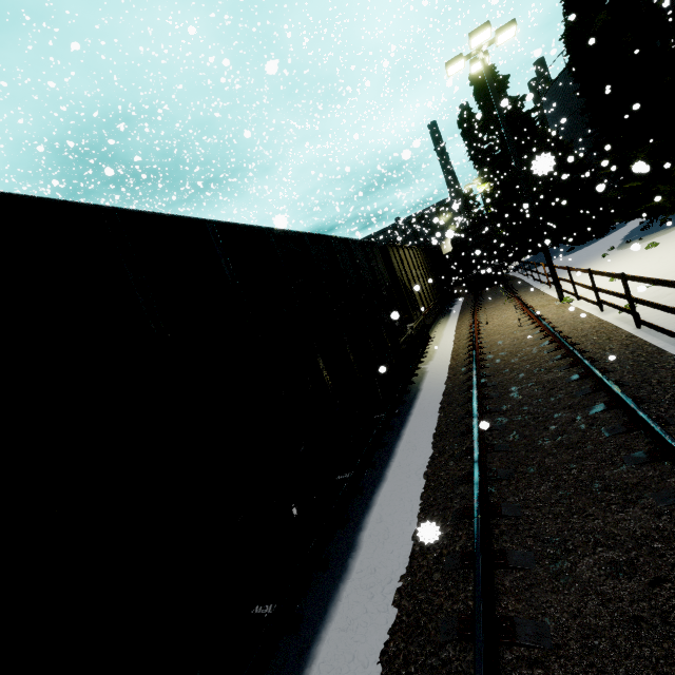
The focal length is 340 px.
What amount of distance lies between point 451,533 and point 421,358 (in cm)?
887

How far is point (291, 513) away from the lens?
3.74 metres

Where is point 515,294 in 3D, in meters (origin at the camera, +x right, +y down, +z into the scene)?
(9.23, -2.22, 17.53)

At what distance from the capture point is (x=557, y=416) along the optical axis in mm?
5438

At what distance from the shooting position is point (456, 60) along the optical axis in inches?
489

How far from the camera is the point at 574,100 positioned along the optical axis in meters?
25.4

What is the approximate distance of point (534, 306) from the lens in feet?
45.4

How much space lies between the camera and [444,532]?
13.1 ft

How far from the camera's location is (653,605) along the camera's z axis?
251 cm

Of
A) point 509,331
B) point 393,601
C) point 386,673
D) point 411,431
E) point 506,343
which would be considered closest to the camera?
point 386,673

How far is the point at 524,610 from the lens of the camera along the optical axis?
280 cm

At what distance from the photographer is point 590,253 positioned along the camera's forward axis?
66.0 ft

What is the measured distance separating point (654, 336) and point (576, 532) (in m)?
6.24

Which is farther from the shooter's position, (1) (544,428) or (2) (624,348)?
(2) (624,348)

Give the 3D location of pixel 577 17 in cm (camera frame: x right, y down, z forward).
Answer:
(1151, -1535, 1619)

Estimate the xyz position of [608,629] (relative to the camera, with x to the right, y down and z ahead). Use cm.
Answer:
(198, 214, 247)

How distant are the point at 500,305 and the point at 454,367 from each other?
29.0 ft

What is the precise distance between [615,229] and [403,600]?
28092 millimetres

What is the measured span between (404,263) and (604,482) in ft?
34.9

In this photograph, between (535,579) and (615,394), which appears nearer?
(535,579)

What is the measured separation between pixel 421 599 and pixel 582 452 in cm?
281

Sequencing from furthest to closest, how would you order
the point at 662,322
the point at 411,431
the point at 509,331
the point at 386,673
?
the point at 509,331 → the point at 662,322 → the point at 411,431 → the point at 386,673

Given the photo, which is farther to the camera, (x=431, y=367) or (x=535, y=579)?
(x=431, y=367)
